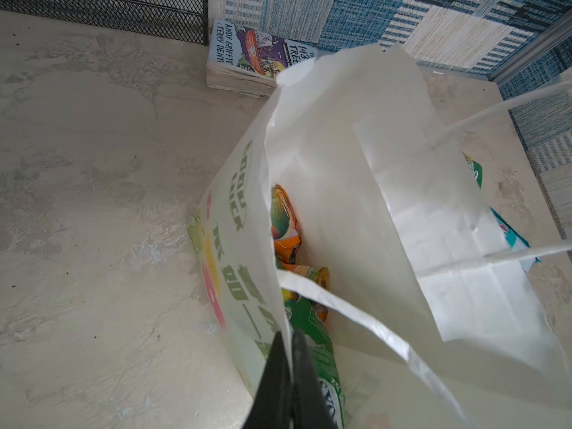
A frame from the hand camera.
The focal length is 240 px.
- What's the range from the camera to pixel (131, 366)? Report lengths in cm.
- 28.0 centimetres
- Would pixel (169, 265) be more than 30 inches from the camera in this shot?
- nope
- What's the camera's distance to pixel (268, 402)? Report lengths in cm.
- 6.3 centimetres
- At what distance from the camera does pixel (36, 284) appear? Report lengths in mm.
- 276 millimetres
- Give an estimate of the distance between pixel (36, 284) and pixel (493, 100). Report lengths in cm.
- 98.2 centimetres
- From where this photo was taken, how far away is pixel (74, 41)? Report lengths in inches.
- 14.2 inches
